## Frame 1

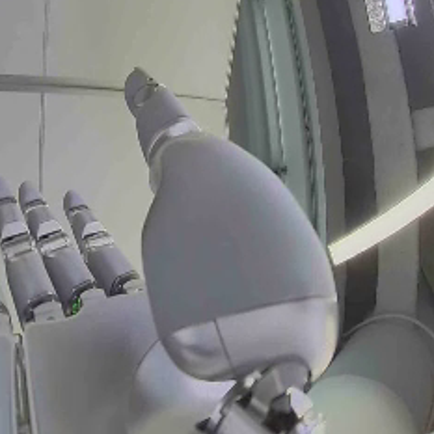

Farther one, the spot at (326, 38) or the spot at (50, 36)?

The spot at (326, 38).

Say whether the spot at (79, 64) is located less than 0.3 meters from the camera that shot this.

No.

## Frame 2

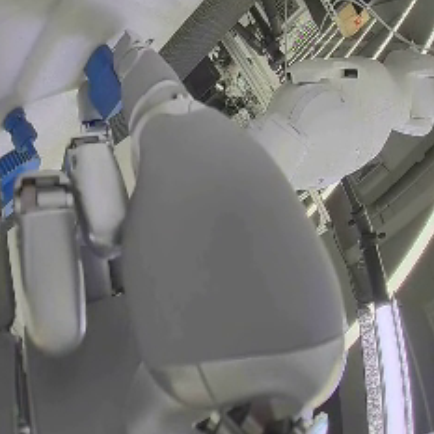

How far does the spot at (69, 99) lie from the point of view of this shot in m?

0.133 meters.

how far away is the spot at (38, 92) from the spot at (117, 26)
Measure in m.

0.051 meters.

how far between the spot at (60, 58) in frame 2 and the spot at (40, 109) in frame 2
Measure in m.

0.036 meters.

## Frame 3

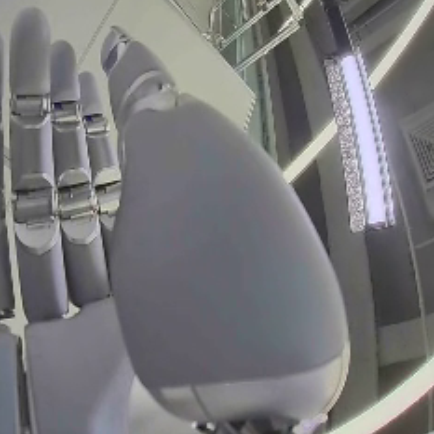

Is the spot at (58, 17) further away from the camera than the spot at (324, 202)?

No.

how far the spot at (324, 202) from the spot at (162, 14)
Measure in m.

2.072 meters.

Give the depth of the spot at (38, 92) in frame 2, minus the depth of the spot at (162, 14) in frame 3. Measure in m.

-0.976 meters.

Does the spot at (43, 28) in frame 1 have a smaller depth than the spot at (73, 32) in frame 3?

Yes.

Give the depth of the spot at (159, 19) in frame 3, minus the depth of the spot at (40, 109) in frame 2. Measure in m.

0.963 meters.

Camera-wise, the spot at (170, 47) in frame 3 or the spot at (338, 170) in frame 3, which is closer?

The spot at (170, 47) in frame 3.

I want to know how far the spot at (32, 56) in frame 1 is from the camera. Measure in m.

0.574 meters.

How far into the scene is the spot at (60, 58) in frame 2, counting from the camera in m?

0.089 meters.

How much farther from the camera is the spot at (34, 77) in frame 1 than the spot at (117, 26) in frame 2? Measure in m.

0.486 meters.

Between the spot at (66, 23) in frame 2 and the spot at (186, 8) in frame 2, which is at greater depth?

The spot at (186, 8) in frame 2.

